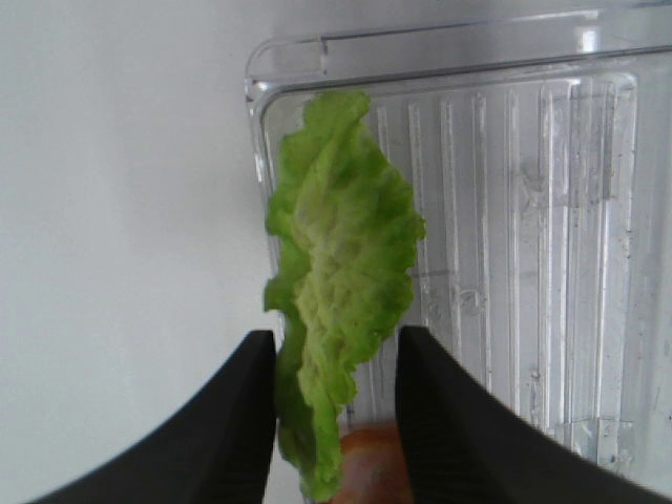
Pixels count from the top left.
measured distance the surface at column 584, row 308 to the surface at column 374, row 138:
4 inches
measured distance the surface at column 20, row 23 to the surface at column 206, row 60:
2 inches
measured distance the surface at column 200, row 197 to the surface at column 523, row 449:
5 inches
